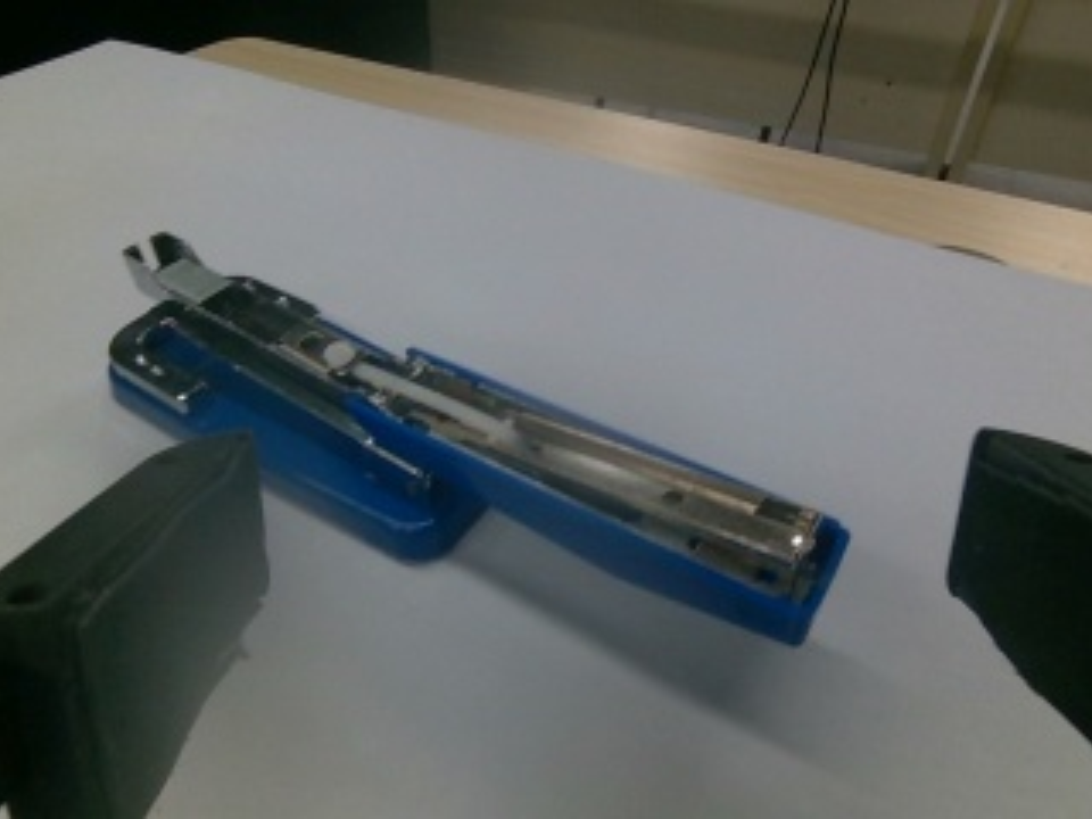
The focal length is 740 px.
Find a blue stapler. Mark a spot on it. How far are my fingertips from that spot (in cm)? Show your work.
Where the fingertips would meet: at (596, 451), depth ~ 11.2 cm
Blue stapler: at (404, 445), depth ~ 17.6 cm
Ahead = object depth - fingertip depth = 17.6 - 11.2 = 6.4 cm
Right of the fingertips ~ -4.0 cm
Down from the fingertips ~ 0.2 cm
Straight-line distance = sqrt(ahead**2 + right**2 + down**2) = sqrt(6.4**2 + (-4.0)**2 + 0.2**2) = 7.5 cm
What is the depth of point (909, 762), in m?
0.143
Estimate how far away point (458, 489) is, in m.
0.183
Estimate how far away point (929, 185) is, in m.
0.355
